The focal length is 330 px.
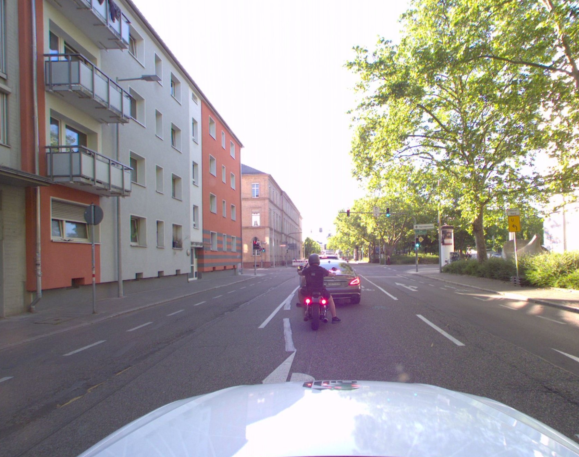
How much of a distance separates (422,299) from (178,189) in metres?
15.1

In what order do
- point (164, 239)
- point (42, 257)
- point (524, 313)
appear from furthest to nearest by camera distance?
1. point (164, 239)
2. point (42, 257)
3. point (524, 313)

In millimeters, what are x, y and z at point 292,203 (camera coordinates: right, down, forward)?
(1164, -5275, 74725)

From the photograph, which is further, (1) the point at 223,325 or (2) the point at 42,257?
(2) the point at 42,257

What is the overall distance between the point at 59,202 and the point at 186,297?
5.47m

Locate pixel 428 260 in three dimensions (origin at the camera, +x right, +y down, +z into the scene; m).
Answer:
(21.75, 4.91, 49.12)

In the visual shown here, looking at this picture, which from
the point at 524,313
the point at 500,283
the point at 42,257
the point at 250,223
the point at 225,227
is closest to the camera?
the point at 524,313

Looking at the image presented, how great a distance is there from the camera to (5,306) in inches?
381

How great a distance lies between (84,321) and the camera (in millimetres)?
9198

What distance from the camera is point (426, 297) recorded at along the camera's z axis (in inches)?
455

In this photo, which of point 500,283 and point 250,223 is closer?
point 500,283

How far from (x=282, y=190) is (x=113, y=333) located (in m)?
53.9

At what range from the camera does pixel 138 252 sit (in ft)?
51.1

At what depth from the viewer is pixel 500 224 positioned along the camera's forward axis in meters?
24.2

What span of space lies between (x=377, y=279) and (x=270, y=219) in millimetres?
32096

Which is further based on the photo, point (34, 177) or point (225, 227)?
point (225, 227)

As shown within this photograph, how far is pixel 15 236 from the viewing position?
33.2 ft

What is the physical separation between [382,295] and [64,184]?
11.2 m

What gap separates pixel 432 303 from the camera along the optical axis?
33.0 feet

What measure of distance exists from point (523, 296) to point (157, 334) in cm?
1158

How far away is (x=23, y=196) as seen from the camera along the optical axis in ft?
34.4

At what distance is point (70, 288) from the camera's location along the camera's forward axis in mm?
12071

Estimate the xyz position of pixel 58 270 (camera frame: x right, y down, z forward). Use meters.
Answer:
(-7.11, 1.34, 11.20)
